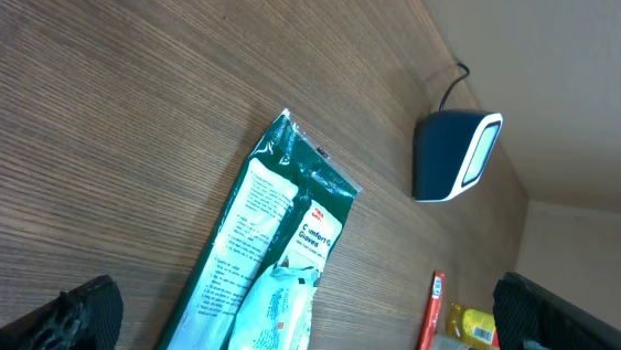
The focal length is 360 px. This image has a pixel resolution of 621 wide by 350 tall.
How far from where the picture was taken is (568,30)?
43.2 cm

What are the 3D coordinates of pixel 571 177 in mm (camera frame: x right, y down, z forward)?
(585, 5, 797)

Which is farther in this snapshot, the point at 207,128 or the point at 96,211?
the point at 207,128

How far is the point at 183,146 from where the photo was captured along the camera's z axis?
236 millimetres

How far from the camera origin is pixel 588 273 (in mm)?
882

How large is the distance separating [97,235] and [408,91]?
37.0 cm

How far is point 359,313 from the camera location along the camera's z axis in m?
0.41

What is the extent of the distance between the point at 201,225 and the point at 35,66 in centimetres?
13.3

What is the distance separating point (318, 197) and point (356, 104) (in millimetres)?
115

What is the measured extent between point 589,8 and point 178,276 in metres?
0.50

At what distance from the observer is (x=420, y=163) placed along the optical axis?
1.512ft

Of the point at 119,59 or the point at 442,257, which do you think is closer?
the point at 119,59

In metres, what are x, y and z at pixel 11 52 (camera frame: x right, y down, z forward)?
(-0.143, -0.058, 0.167)

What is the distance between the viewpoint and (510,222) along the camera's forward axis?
2.866ft

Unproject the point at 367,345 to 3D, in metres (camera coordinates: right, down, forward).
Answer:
(0.070, 0.206, 0.436)

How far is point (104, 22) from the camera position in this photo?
0.635 ft

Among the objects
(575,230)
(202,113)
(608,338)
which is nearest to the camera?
(608,338)

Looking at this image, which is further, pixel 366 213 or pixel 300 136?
pixel 366 213

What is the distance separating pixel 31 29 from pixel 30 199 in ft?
0.28

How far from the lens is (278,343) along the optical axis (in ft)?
0.88

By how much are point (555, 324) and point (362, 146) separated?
1.044 feet

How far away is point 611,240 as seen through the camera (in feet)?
2.90

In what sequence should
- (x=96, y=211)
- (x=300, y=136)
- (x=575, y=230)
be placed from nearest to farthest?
(x=96, y=211), (x=300, y=136), (x=575, y=230)
